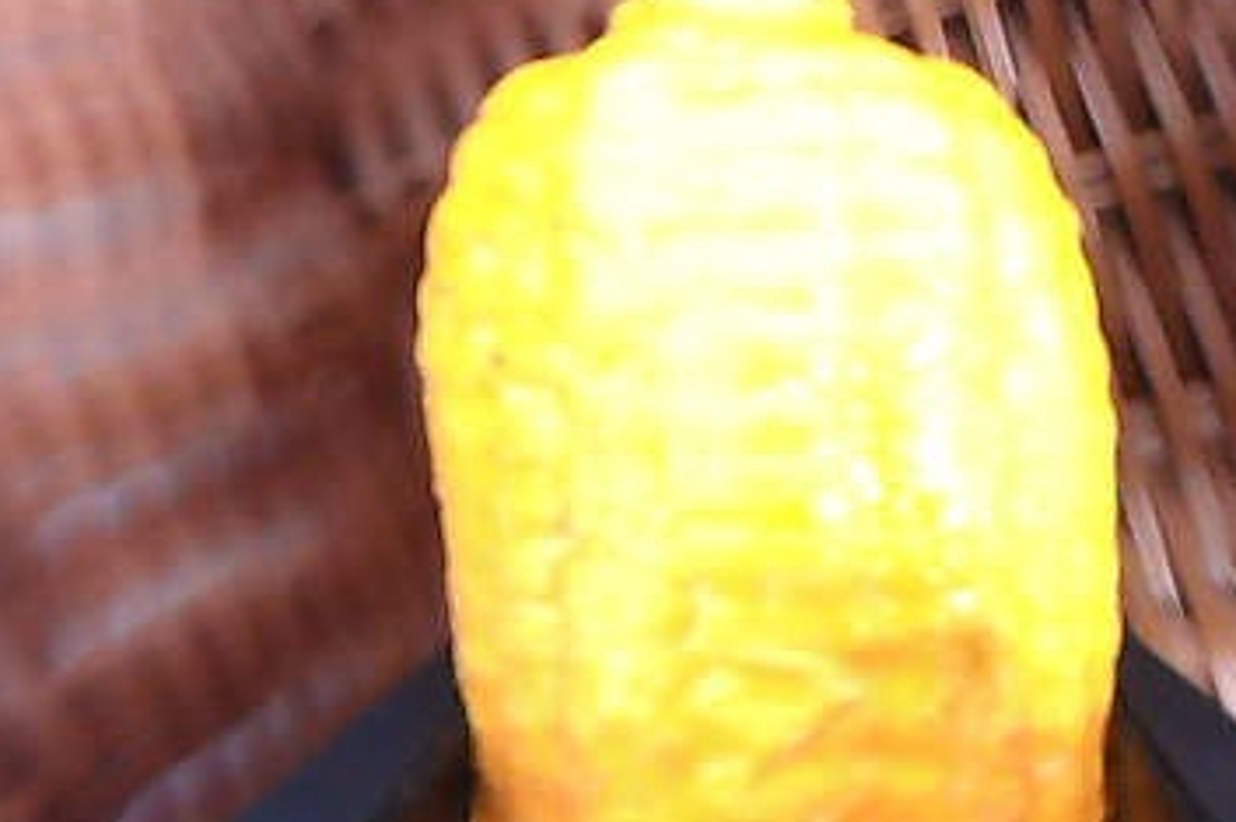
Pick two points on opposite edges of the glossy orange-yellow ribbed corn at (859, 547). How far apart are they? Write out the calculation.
Physical size ≈ 4.0 cm
Edges: (446, 547), (1115, 547)
Size in pixels = 1115 - 446 = 669 px
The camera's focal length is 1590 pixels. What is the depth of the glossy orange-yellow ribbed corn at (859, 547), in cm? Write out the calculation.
Distance from the camera = focal length × physical size / size in pixels = 1590 × 4.0 / 669 = 9.5 cm
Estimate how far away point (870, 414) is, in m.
0.088
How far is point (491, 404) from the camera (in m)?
0.093
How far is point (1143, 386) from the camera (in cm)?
15.2
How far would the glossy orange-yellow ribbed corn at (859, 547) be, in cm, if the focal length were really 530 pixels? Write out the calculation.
Distance from the camera = focal length × physical size / size in pixels = 530 × 4.0 / 669 = 3.2 cm
